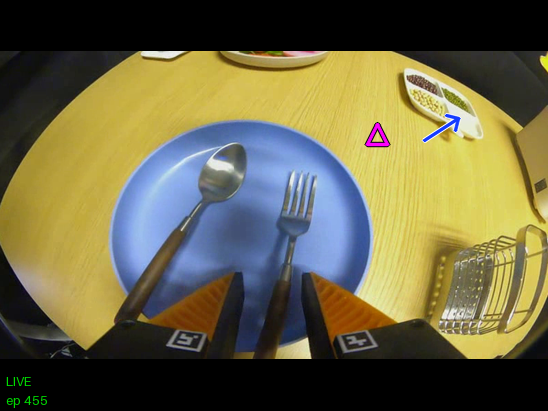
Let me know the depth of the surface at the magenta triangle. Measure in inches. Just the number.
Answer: 9.1
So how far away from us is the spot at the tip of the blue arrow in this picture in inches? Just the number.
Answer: 9.3
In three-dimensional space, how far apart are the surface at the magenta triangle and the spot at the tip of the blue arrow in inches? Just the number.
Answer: 7.0
